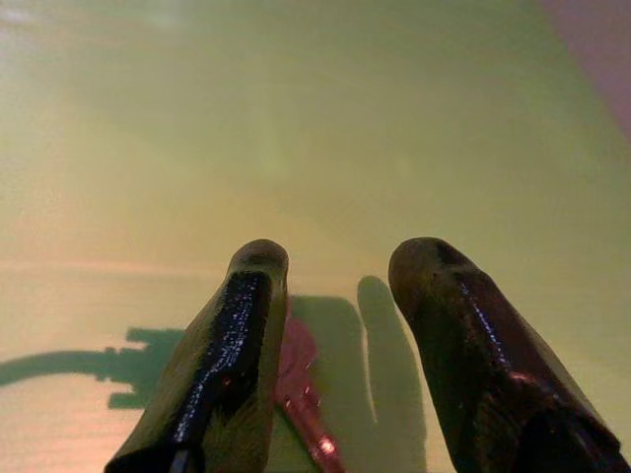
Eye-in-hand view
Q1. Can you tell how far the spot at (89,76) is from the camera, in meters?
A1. roughly 0.161 meters

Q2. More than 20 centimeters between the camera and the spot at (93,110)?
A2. no

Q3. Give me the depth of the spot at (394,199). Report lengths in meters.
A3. roughly 0.173 meters

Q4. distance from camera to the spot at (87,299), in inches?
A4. roughly 4.5 inches

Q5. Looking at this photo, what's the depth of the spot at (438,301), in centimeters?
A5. roughly 7.7 centimeters

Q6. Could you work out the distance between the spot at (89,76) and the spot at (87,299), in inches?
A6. roughly 3.9 inches

